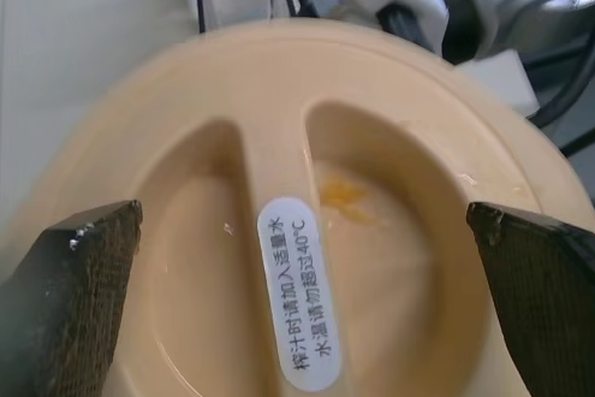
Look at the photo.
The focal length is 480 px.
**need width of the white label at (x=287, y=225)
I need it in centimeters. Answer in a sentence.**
Measured across, the white label at (x=287, y=225) comes to 1.2 cm.

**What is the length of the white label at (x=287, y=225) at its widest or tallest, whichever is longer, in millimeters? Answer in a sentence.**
End to end, the white label at (x=287, y=225) spans about 38 mm.

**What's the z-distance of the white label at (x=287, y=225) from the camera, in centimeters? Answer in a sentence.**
Relative to the camera, the white label at (x=287, y=225) sits at a depth of 10.0 cm.

